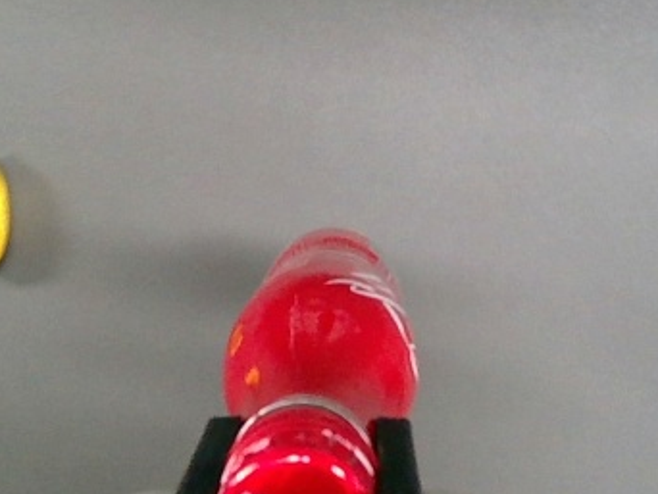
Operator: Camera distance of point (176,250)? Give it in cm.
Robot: approx. 51.9cm
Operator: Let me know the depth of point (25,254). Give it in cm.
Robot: approx. 52.7cm
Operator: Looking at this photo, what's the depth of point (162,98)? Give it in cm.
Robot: approx. 50.1cm
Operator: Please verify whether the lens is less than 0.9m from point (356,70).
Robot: yes
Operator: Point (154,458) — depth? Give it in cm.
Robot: approx. 54.8cm
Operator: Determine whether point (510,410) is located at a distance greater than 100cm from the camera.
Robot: no
